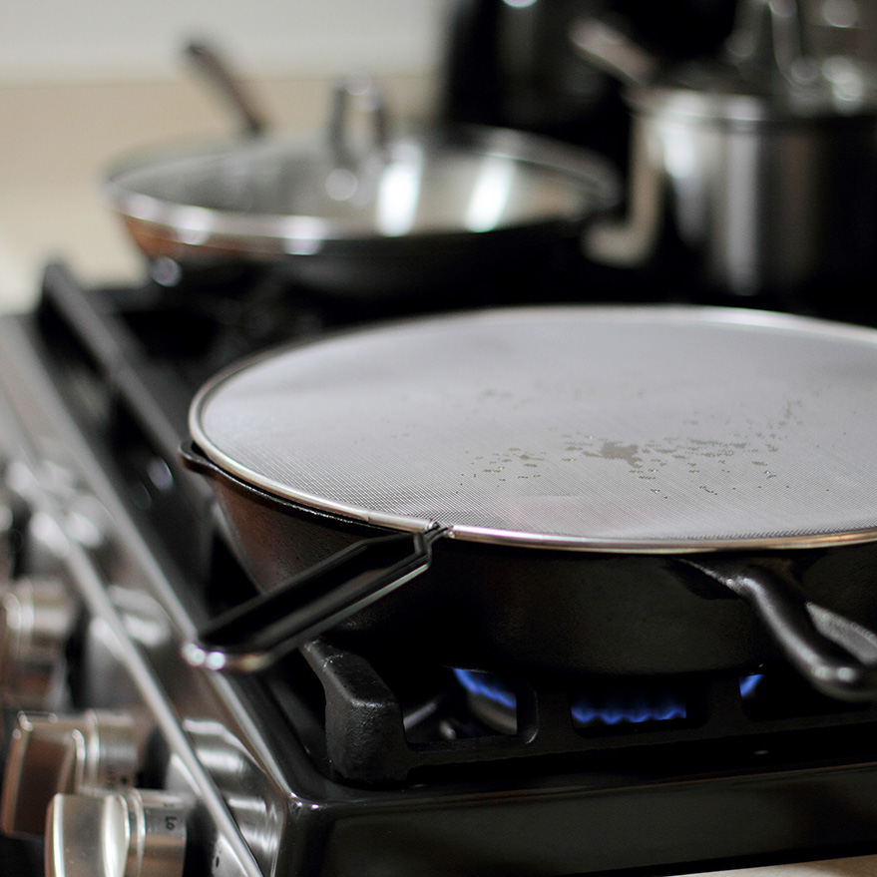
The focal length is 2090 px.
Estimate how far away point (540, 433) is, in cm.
76.2
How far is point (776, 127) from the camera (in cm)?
114.0
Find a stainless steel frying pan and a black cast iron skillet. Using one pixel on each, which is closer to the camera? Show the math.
Stainless steel frying pan: pixel (361, 199), depth ~ 128.7 cm
Black cast iron skillet: pixel (610, 493), depth ~ 69.8 cm
Compare the depths: 69.8 < 128.7
Answer: black cast iron skillet
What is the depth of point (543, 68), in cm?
151.4
